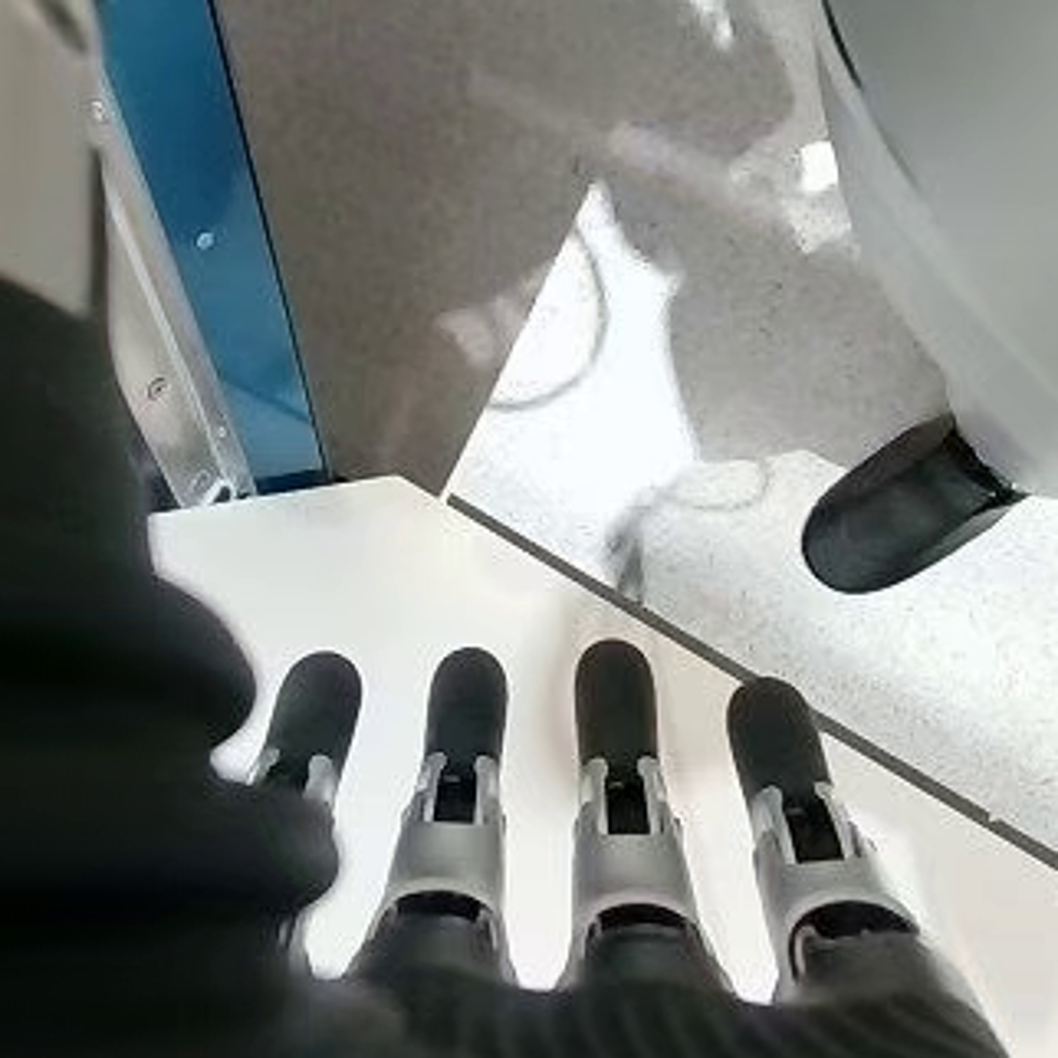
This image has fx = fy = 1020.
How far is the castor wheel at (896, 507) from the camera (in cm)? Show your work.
Actual size: about 6.1 cm
Opposite edges: (864, 464), (935, 559)
Size in the image = sqrt((935 - 864)^2 + (559 - 464)^2) = 119 px
Distance from the camera = focal length * actual size / size in the image = 1020 * 6.1 / 119 = 52.3 cm
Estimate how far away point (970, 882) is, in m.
0.422
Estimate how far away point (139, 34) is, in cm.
30.0
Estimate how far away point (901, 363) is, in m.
0.583
